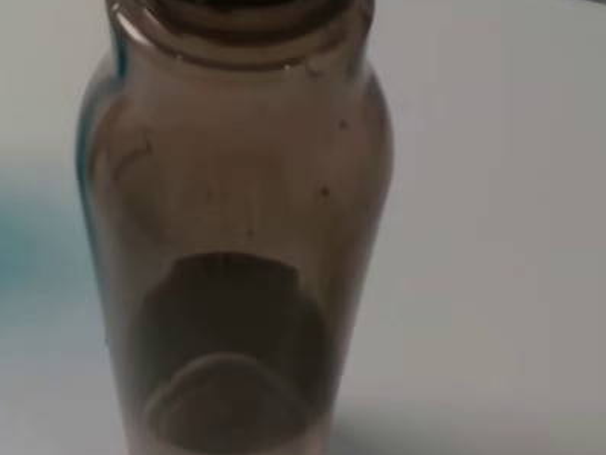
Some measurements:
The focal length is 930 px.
> Which is closest to the camera between the surface at (357, 445) and the surface at (48, 89)?
The surface at (357, 445).
> Distance from camera to the surface at (22, 46): does it exceed 0.2 meters?
Yes.
> What depth does the camera see the surface at (538, 52) at? Roughly is fine.
0.44 meters.
> Farther one, the surface at (593, 219) or the surface at (37, 324)?
The surface at (593, 219).
> What depth would a depth sensor at the camera report for the surface at (391, 293)? Roughly is fine.
0.36 meters.
> Distance, the surface at (37, 324) to the surface at (22, 46)? Roughly is fine.
0.14 meters.
> Report the point-to-point distance between the surface at (357, 445) and the surface at (391, 293). Roughly is fine.
0.06 meters.
